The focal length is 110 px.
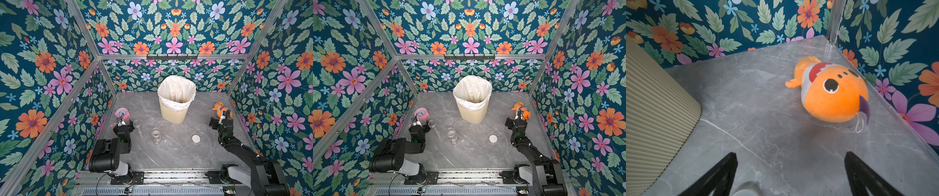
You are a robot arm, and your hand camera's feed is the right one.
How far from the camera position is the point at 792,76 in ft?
1.082

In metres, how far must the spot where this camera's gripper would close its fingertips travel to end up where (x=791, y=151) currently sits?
0.127

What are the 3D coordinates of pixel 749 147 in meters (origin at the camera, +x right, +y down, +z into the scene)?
(-0.077, 0.099, 0.222)

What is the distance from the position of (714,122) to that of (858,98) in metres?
0.302

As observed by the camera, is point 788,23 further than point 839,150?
Yes

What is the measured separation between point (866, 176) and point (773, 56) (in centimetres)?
38.4

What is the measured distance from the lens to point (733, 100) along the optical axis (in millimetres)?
294

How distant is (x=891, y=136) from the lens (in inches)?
8.50

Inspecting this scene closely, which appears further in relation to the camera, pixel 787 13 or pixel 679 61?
pixel 679 61

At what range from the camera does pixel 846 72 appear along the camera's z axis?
0.592 feet

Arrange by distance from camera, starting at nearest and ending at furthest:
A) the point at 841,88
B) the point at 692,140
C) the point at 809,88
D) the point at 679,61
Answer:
the point at 841,88 < the point at 809,88 < the point at 692,140 < the point at 679,61

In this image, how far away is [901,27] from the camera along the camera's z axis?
0.785ft

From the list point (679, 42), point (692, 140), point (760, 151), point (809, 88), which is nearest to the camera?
point (809, 88)

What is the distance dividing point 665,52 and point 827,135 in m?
0.585

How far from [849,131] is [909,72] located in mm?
183

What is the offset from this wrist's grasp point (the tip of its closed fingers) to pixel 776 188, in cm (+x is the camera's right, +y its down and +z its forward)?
(-1.9, 9.3, 8.7)

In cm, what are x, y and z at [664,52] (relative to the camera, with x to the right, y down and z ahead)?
(-43.8, -14.1, 38.8)

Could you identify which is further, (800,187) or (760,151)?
(760,151)

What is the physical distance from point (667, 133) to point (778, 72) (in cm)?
27.5

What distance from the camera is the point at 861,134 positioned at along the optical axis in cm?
22.1

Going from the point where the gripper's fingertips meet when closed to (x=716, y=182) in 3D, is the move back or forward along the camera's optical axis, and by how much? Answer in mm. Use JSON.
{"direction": "back", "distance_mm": 23}

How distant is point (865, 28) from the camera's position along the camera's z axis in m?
0.326

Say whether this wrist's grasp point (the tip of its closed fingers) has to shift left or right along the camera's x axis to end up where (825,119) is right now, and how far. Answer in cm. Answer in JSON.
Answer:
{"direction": "right", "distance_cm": 6.7}

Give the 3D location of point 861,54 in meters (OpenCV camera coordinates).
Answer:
(0.237, -0.123, 0.352)

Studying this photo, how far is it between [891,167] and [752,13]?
1.664 ft

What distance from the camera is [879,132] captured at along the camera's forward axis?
22.2 cm

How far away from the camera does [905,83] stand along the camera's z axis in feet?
0.819
